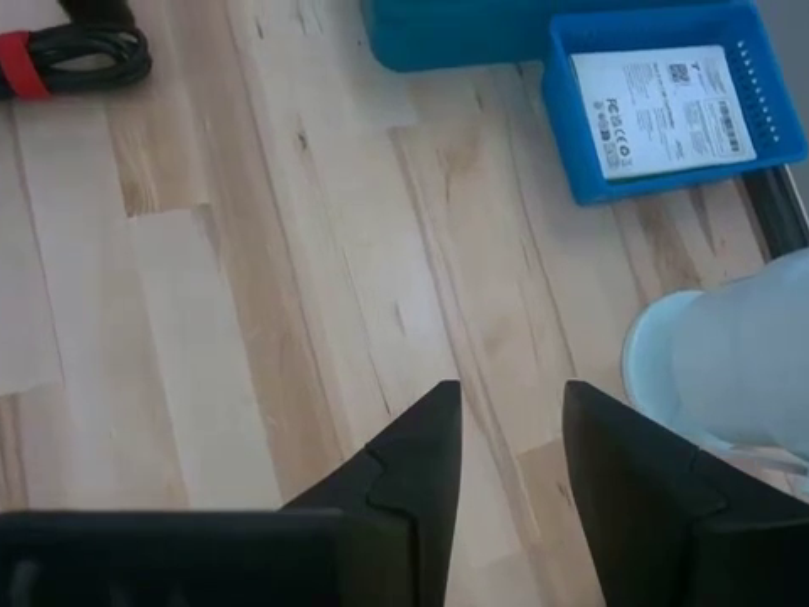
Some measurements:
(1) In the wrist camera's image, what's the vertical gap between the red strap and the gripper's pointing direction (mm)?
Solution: Up: 84 mm
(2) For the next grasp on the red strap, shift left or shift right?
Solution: Left
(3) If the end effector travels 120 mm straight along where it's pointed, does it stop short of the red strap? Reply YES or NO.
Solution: YES
